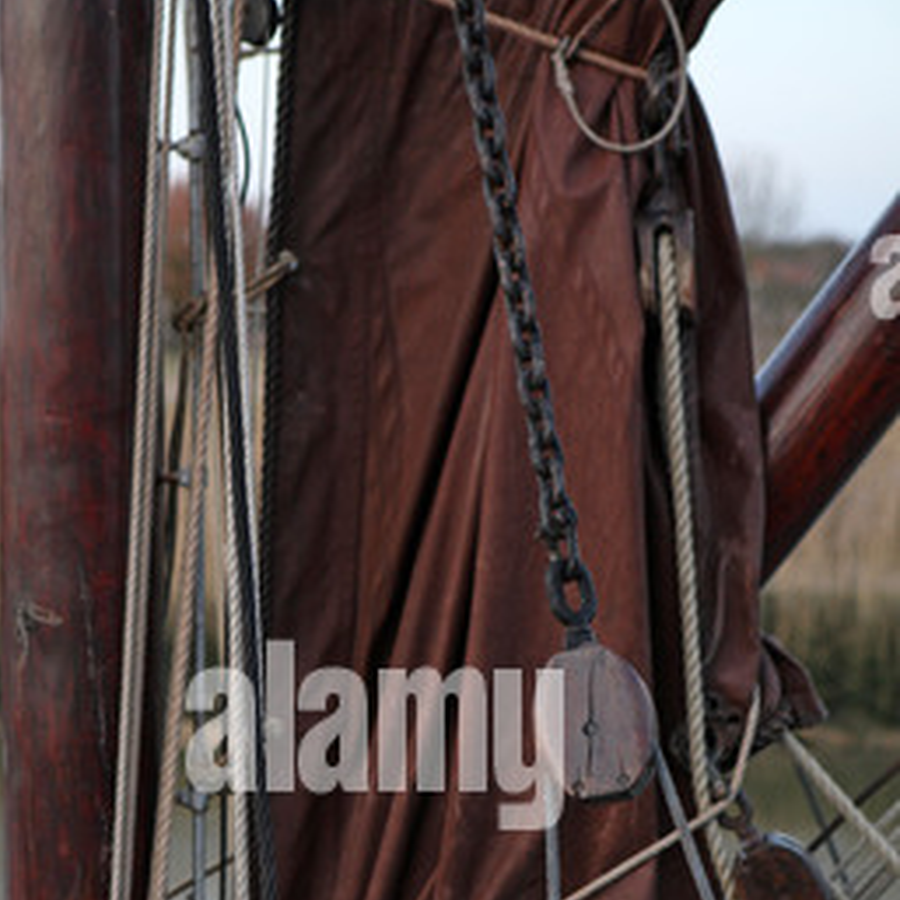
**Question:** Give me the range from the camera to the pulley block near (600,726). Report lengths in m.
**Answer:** 3.63 m.

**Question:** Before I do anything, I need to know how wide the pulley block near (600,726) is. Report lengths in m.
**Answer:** 0.15 m.

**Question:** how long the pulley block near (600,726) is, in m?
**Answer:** 0.21 m.

